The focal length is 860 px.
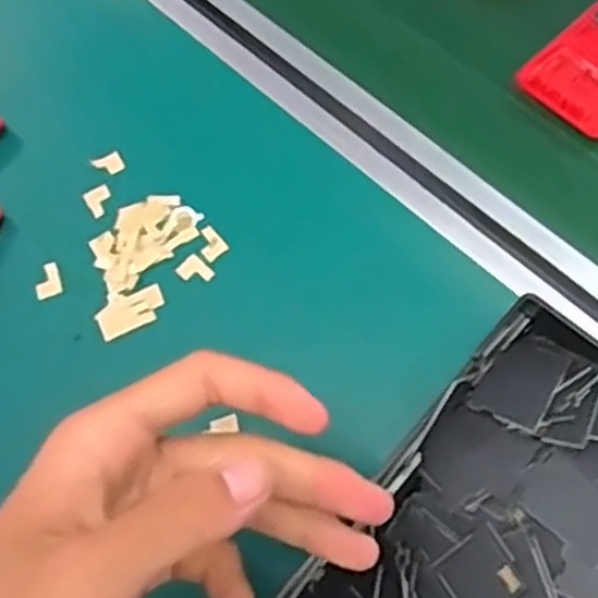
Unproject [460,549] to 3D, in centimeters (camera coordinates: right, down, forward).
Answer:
(6.6, 10.0, 35.6)

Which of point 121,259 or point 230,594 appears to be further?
point 121,259

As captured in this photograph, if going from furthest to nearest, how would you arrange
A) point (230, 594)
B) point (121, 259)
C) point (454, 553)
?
1. point (121, 259)
2. point (454, 553)
3. point (230, 594)

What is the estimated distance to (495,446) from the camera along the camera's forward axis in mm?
358

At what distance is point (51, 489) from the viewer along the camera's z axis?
28.6 centimetres

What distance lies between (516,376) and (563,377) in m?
0.020

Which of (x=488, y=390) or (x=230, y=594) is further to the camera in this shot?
(x=488, y=390)

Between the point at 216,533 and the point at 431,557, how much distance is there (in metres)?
0.122

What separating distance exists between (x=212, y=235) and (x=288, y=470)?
18.3cm

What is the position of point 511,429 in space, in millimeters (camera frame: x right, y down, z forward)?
(88, 54, 357)

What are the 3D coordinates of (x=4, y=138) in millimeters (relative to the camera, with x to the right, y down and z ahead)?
(-169, -94, 507)

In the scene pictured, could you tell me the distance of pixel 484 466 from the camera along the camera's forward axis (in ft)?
1.178

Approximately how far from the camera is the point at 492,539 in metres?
0.351

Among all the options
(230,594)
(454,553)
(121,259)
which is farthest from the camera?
(121,259)

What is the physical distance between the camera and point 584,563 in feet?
1.103

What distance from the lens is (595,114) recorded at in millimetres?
454

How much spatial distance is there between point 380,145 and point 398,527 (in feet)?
0.698

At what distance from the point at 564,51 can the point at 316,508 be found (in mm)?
301

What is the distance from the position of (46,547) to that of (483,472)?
0.565 ft

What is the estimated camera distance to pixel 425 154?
0.466m

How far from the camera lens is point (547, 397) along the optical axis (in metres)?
0.357

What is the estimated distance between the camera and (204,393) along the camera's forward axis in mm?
311

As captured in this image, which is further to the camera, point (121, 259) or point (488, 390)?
point (121, 259)
